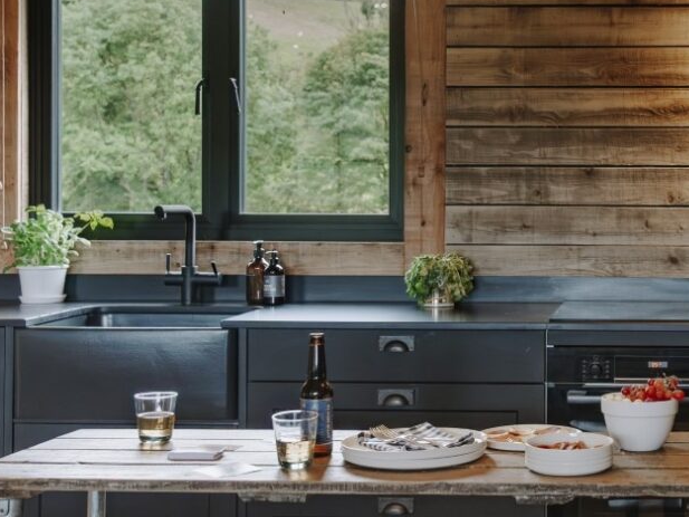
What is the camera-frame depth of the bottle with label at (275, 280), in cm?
416.0
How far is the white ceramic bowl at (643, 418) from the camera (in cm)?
234.8
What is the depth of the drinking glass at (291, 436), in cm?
228.9
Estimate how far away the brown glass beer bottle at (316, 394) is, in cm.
235.2
